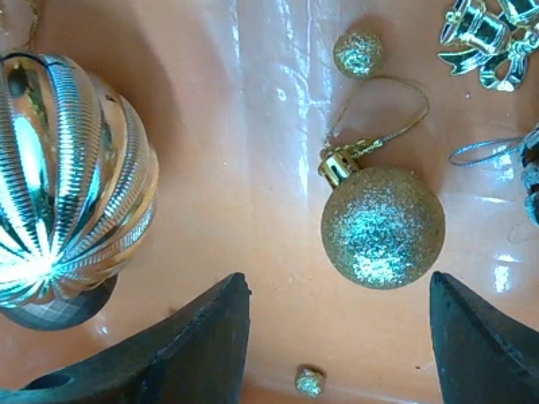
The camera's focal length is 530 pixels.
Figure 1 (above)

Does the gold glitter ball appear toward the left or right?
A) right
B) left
A) right
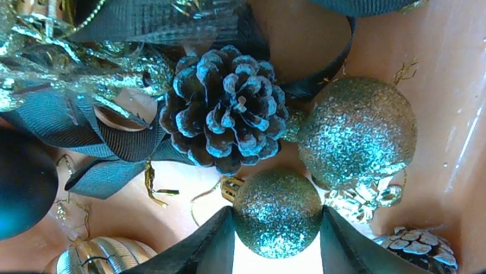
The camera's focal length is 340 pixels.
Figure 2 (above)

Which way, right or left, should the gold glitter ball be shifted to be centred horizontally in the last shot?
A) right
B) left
B) left
